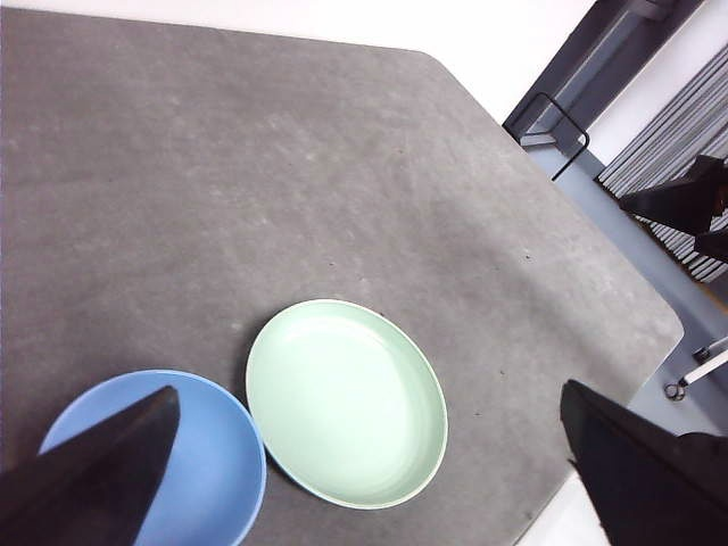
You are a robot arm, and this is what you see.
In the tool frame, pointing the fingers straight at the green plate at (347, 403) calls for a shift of 25 mm left and 212 mm down.
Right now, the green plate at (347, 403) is 372 mm from the gripper tips.
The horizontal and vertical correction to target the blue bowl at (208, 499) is 116 mm left and 205 mm down.
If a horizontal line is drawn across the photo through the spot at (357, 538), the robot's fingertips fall above it.
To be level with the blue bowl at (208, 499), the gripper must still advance 180 mm.
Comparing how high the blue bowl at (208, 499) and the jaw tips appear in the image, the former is lower.
